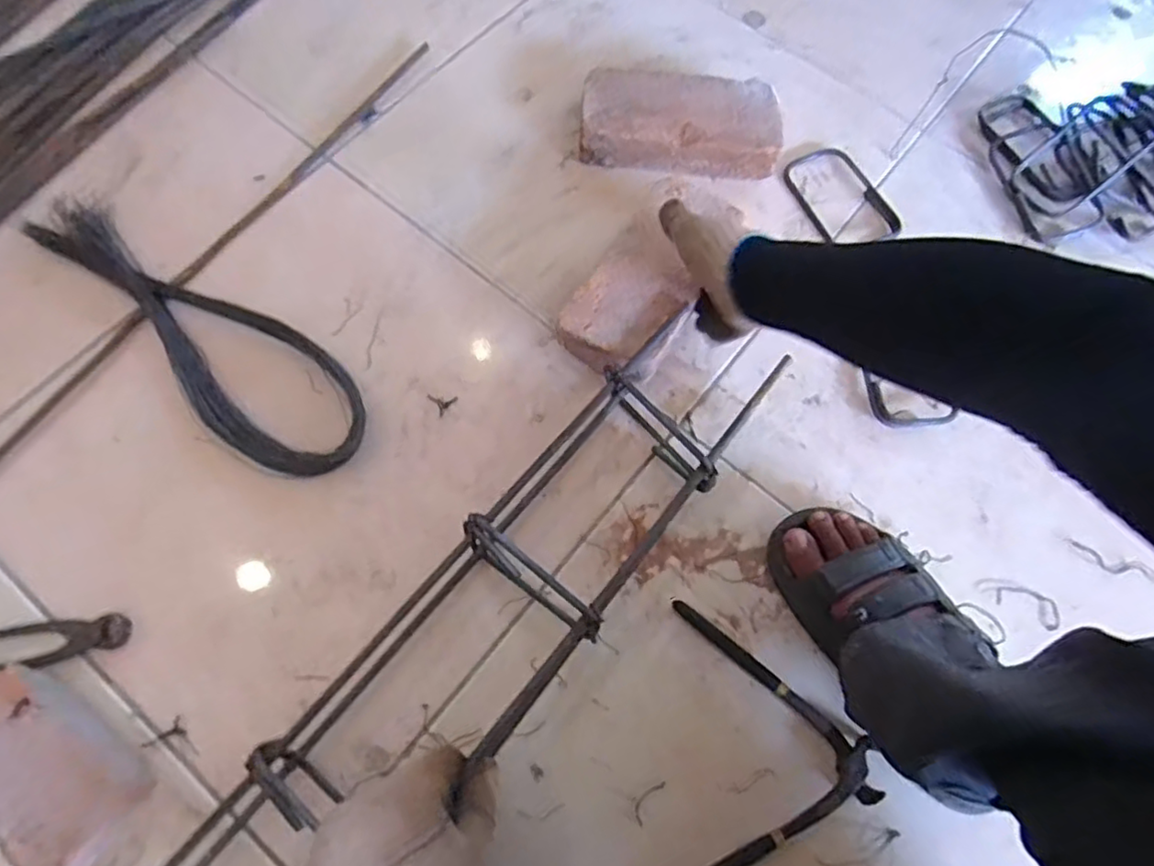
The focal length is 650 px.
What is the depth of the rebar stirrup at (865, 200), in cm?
73.9
